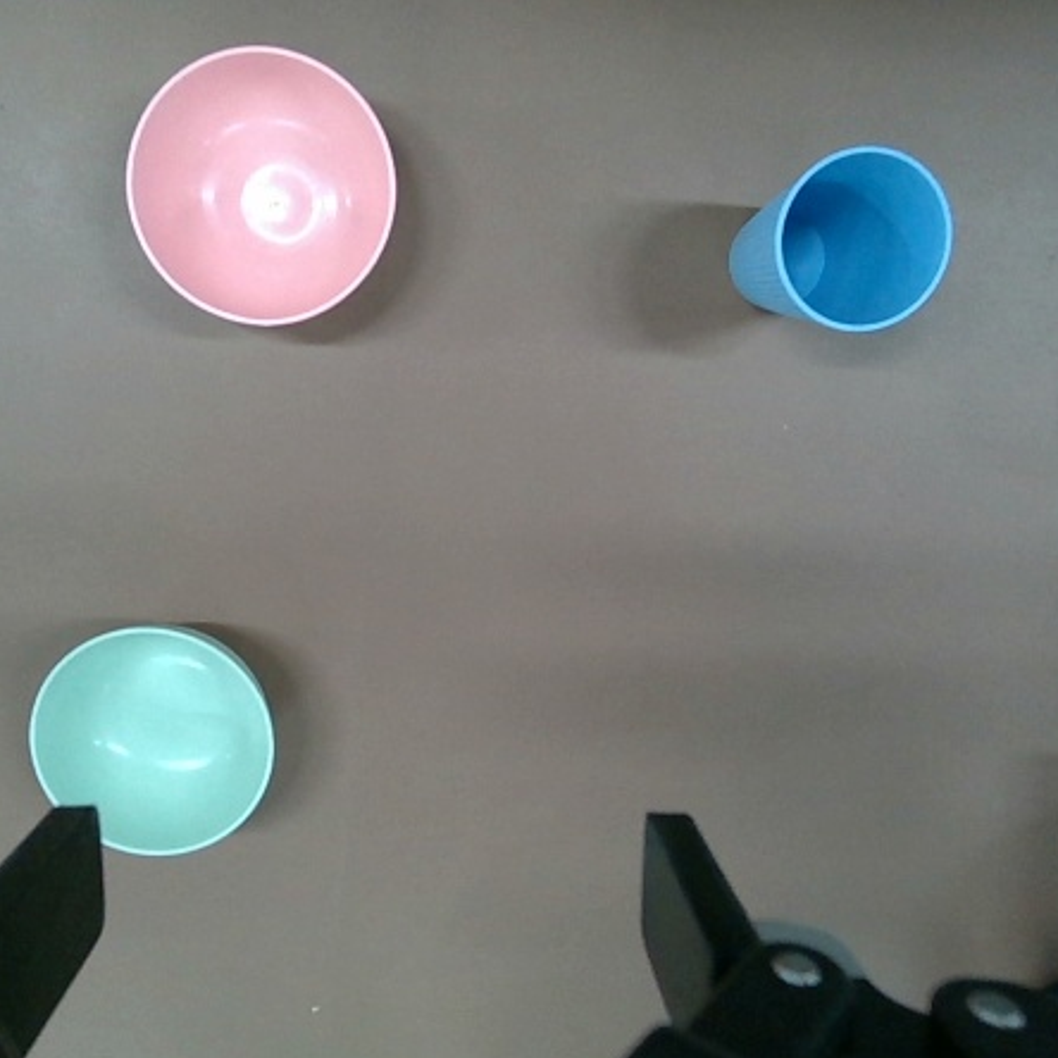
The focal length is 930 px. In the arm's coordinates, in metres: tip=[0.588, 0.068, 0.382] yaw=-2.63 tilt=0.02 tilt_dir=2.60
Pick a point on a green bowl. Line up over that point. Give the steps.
Green bowl: pixel (153, 720)
Spot straight below the gripper: (410, 510)
Offset right in the image ≈ -0.157 m
Offset up in the image ≈ -0.126 m
Image right, in the arm's axes = (cos(yaw), sin(yaw)) = (cos(-2.63), sin(-2.63)) = (-0.872, -0.490)
Image up, in the arm's axes = (-sin(yaw), cos(yaw)) = (0.490, -0.872)
Move = offset right · image right + offset up · image up = -0.157 · (-0.872, -0.490) + (-0.126) · (0.490, -0.872) = (0.075, 0.187) m
Target = tip + move = (0.588, 0.068) + (0.075, 0.187) = (0.663, 0.255) m
Length of the move = √(0.075² + 0.187²) = 0.201 m
Lined up before the move (within 0.02 m)? 0.201 ≥ 0.02, so no
